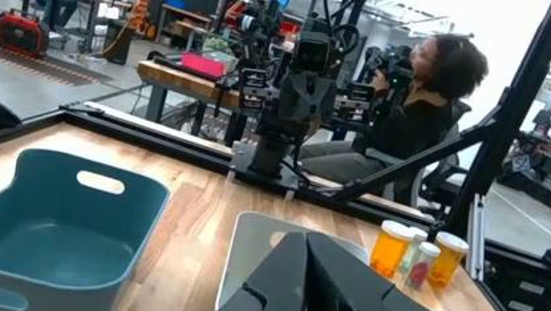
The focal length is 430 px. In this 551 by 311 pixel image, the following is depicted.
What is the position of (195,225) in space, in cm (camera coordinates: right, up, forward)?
(-10.4, -9.1, 55.6)

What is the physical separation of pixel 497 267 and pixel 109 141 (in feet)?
2.45

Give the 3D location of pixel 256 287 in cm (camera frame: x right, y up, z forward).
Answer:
(-0.3, -2.3, 7.3)

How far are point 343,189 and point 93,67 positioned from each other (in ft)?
17.04

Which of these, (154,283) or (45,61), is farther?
(45,61)

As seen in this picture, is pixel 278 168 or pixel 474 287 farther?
pixel 278 168

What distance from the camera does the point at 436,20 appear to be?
4.74 metres

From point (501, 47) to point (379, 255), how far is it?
493.5cm

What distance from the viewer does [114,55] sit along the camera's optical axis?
5.45 meters

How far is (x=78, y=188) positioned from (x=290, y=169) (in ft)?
1.40

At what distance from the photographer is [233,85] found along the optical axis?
1807 mm

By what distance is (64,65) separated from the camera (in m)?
5.06

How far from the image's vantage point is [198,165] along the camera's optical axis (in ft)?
2.54

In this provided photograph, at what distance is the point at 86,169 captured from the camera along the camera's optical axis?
1.410ft

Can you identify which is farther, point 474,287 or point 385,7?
point 385,7

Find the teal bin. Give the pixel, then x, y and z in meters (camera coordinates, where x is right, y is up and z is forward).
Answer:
[31, 263], at (-0.217, -0.096, 0.374)

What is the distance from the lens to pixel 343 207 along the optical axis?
2.565 ft

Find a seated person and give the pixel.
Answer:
(430, 103)

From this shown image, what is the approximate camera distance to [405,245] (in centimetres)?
59.4
